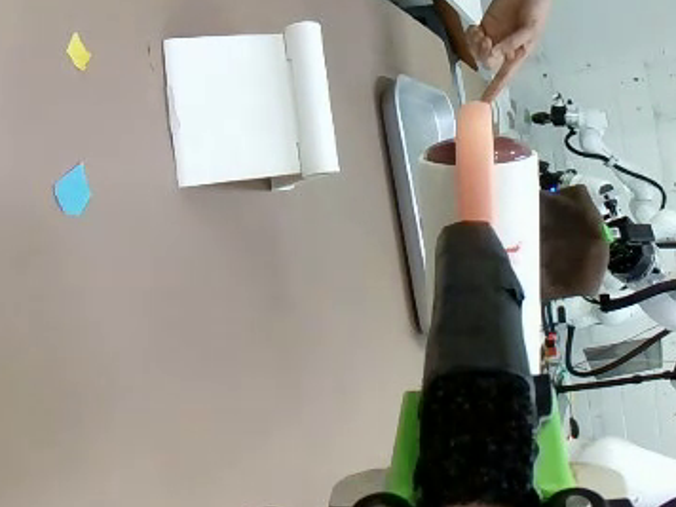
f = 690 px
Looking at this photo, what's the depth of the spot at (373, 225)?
~0.782 meters

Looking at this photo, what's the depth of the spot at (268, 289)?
~0.555 meters

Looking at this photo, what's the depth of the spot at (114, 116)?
~0.404 meters

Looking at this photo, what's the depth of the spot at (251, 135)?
~0.468 meters

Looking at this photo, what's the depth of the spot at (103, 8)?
~0.397 meters

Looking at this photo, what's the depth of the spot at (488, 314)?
~0.131 meters

